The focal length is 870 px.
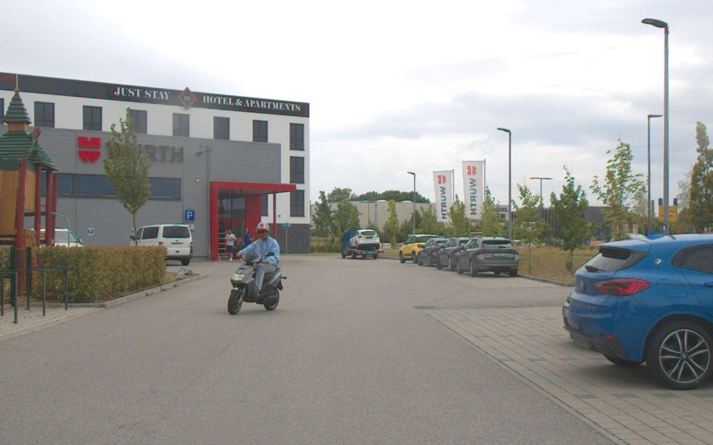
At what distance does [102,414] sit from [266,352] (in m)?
4.00

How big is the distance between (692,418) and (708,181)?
140 ft

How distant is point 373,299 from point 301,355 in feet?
32.3

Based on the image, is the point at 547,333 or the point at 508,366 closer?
the point at 508,366

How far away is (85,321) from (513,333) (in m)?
7.16

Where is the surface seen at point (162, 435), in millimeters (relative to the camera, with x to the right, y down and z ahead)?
(-1474, 1542, 6540)

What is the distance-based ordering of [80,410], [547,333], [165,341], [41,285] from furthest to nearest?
[41,285] > [547,333] > [165,341] > [80,410]

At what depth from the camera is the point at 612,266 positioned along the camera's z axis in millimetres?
9154

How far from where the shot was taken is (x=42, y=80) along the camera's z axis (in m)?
73.6

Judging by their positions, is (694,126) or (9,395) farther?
(694,126)

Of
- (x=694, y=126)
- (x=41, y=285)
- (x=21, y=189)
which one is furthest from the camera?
(x=694, y=126)

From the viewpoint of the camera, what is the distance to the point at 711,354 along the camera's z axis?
8.96m

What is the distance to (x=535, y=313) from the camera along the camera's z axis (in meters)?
16.9

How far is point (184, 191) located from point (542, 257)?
2399 cm

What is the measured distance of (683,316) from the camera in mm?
9136

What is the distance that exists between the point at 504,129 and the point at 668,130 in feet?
59.9

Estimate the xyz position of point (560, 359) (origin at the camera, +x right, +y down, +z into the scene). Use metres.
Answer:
(2.53, 1.63, 10.77)

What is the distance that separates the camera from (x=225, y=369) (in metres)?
9.60

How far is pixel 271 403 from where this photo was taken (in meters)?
7.67

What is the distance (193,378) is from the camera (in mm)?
8898

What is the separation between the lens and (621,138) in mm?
35964

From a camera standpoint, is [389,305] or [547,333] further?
[389,305]

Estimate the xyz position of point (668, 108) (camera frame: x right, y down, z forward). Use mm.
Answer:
(7008, -2448, 19684)
